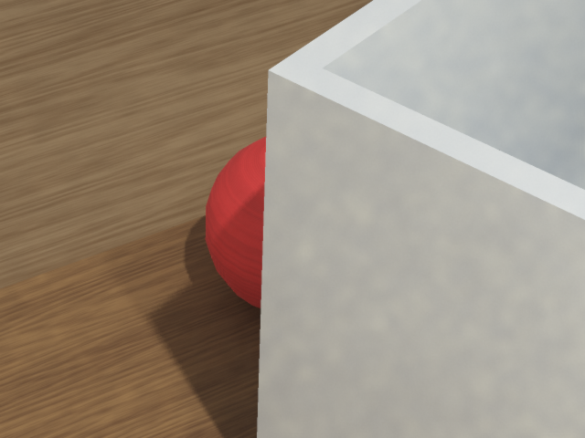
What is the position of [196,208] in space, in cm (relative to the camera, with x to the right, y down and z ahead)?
(-12.0, -1.3, 220.4)

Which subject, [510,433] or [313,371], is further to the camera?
[313,371]

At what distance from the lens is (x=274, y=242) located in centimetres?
53.0

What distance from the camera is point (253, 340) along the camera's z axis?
2.165 feet

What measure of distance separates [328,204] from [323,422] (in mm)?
86

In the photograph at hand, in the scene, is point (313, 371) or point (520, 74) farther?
point (520, 74)

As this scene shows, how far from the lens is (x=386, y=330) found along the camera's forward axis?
517 millimetres

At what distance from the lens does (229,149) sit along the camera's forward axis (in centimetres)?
230.4

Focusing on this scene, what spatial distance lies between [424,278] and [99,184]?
1.764 metres

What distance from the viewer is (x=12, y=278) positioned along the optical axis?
2086 mm

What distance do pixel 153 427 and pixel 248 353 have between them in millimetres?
52

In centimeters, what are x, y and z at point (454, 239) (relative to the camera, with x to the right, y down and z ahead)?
(4.4, 0.6, 48.0)

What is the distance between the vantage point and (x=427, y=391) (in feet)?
1.701

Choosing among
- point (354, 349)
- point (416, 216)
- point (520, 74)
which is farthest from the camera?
point (520, 74)

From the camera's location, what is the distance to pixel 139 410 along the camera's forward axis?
0.629m

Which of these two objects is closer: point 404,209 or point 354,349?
point 404,209

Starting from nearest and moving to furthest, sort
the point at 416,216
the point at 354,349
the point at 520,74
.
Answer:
the point at 416,216 → the point at 354,349 → the point at 520,74

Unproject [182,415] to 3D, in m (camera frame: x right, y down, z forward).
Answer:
(-0.039, 0.070, 0.628)

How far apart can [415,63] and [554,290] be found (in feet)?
0.348

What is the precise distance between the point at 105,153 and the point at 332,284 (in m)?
1.786

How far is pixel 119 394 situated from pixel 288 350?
10.6 centimetres

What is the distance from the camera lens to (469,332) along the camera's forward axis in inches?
19.46

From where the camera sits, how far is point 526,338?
1.578ft
